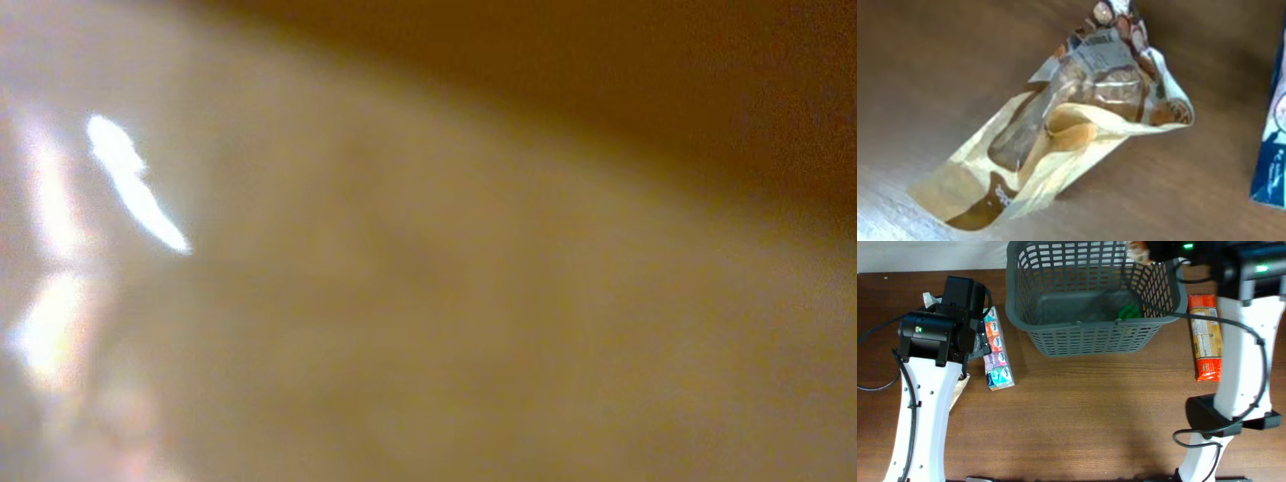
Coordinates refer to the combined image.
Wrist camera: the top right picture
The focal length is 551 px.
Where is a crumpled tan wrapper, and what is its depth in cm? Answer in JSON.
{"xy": [1060, 125], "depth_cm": 38.5}
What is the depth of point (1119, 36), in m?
0.402
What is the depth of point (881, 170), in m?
0.482
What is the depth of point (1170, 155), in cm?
40.1
